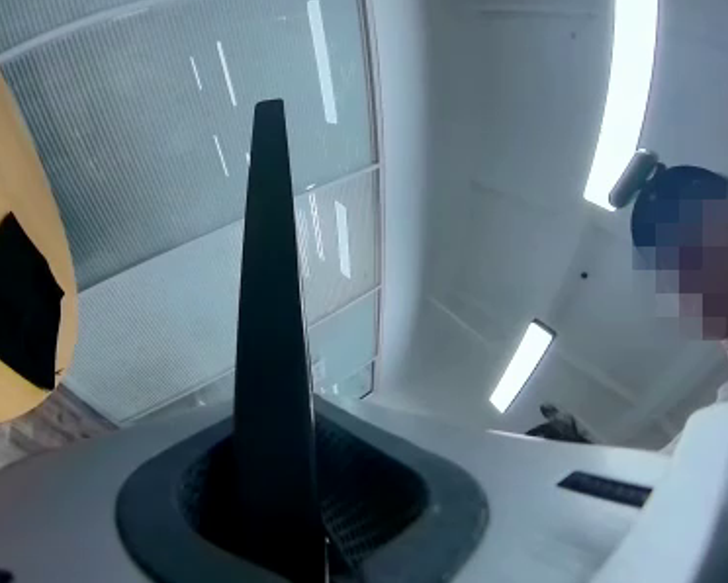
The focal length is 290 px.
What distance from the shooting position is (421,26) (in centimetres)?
155.7

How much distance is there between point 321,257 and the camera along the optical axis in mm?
2098

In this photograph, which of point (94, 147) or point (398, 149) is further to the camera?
point (398, 149)

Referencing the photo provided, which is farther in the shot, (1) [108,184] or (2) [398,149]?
(2) [398,149]

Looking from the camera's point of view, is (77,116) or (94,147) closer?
(77,116)

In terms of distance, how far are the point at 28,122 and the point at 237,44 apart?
0.98m

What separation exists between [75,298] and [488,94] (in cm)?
273.9

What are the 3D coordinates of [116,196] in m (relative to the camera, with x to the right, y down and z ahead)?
(-1.099, -0.411, 0.986)

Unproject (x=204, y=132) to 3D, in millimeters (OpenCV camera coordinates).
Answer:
(-720, -744, 1113)

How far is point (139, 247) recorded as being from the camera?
1.19 meters

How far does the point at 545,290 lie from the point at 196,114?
3022 millimetres

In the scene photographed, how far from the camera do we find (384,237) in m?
2.44

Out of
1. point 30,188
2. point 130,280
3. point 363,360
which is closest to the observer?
point 30,188

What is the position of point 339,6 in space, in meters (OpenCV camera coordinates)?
(-0.044, -1.496, 1.160)

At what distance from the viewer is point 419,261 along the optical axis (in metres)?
3.00

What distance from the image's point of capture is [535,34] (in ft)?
5.09

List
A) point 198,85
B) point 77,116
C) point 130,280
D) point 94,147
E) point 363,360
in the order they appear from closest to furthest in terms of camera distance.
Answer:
point 77,116 → point 94,147 → point 198,85 → point 130,280 → point 363,360

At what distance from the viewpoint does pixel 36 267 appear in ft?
1.28

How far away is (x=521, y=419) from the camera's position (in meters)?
3.01

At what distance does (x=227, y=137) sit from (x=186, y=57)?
426mm

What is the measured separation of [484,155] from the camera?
229.9 centimetres

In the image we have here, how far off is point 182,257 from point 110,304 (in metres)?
0.49

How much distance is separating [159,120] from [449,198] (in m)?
2.40
